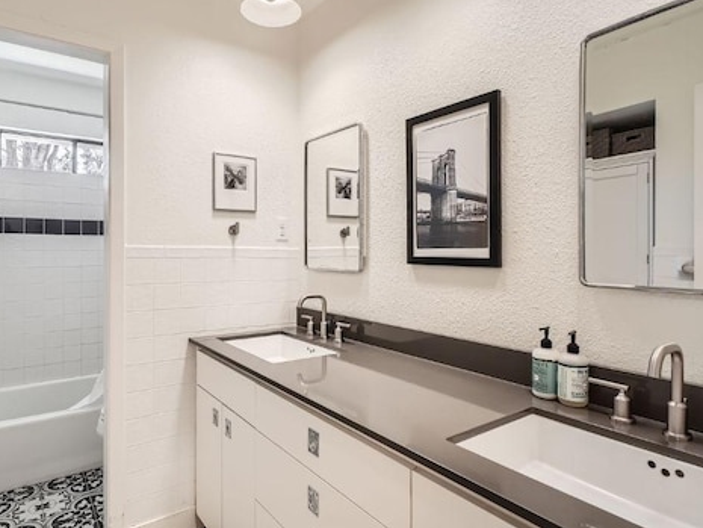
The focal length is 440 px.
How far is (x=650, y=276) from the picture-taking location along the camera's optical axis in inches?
44.9

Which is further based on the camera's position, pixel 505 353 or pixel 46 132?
pixel 46 132

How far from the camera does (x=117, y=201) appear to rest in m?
1.88

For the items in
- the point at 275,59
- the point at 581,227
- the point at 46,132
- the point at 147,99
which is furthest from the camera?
the point at 46,132

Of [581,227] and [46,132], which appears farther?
[46,132]

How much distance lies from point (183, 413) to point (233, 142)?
1342 millimetres

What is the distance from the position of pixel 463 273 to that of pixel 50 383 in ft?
10.1

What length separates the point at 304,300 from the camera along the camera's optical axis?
230cm

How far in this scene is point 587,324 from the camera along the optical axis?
127 centimetres

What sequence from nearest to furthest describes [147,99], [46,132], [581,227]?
[581,227]
[147,99]
[46,132]

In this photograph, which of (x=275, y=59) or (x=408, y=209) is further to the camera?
(x=275, y=59)

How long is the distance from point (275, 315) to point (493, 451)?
150 centimetres

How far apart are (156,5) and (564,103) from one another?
1.81m

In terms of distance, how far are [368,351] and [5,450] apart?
2091mm

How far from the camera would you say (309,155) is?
2355mm

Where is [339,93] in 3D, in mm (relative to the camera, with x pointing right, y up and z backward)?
(-63, 833, -2154)

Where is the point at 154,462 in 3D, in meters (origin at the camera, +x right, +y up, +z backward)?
(-0.90, -0.90, -2.00)

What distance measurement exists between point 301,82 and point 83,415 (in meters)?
2.31

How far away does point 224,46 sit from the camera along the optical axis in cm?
219

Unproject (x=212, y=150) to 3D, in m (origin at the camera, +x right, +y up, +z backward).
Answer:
(-0.69, 0.56, -2.15)

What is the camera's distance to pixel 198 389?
2.06 meters

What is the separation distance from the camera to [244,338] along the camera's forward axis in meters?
2.17

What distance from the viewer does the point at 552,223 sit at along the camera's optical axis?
4.42ft
